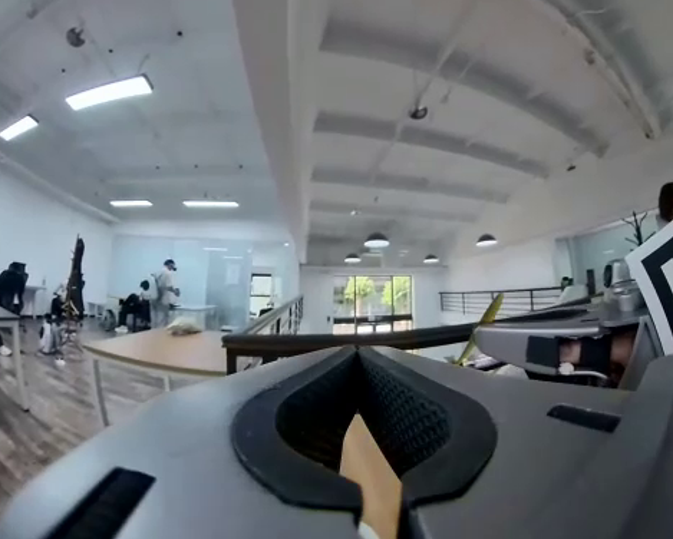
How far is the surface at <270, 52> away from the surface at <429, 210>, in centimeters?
Approx. 585.9 centimeters
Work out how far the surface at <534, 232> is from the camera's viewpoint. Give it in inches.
Approx. 166.8 inches
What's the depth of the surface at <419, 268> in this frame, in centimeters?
Approx. 667.3 centimeters
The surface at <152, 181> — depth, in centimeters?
Approx. 426.7 centimeters
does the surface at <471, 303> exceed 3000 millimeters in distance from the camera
Yes
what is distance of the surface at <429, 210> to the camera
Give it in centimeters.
Approx. 564.9 centimeters
